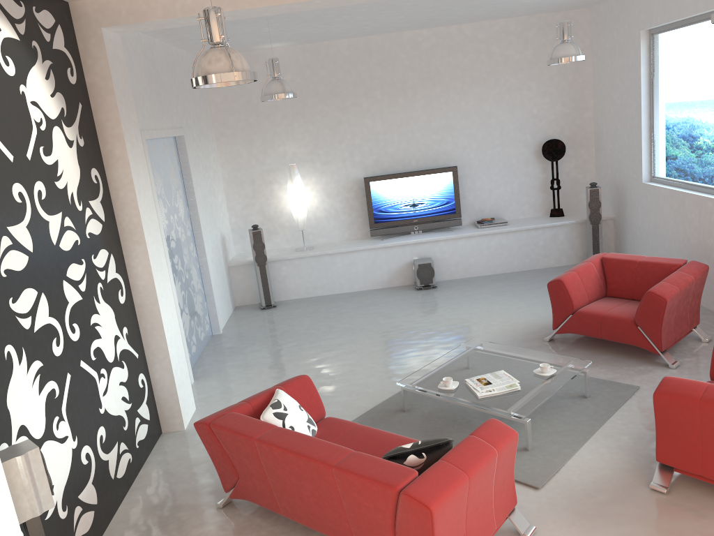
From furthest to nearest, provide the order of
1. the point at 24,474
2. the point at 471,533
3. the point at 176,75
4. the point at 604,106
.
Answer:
the point at 604,106
the point at 176,75
the point at 471,533
the point at 24,474

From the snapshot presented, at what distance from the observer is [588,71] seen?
8.85 metres

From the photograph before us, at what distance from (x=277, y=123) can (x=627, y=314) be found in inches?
217

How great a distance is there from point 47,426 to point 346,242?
6007mm

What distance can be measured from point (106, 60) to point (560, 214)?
6618mm

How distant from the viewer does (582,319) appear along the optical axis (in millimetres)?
5858

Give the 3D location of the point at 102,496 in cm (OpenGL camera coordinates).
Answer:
(-169, -152, -411)

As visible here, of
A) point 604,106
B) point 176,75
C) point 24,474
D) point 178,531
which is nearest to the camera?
point 24,474

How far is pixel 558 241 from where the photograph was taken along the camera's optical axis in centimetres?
882

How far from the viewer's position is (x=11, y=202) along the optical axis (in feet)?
11.3

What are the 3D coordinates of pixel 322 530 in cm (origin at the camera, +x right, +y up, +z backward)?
(-20, -149, -351)

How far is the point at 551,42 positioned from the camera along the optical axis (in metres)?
8.75

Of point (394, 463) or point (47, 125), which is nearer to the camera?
point (394, 463)

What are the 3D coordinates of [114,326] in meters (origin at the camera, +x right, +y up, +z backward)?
(-1.82, -0.44, -4.63)

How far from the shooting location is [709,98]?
632cm

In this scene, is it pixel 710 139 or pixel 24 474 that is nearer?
pixel 24 474

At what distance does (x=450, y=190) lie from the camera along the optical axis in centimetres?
898

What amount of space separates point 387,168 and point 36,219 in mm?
6029

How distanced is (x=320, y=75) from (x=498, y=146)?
9.14 ft

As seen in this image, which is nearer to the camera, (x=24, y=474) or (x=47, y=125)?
(x=24, y=474)

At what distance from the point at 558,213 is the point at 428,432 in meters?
5.32

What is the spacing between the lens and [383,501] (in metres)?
2.99

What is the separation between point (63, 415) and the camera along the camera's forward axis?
3.73 meters
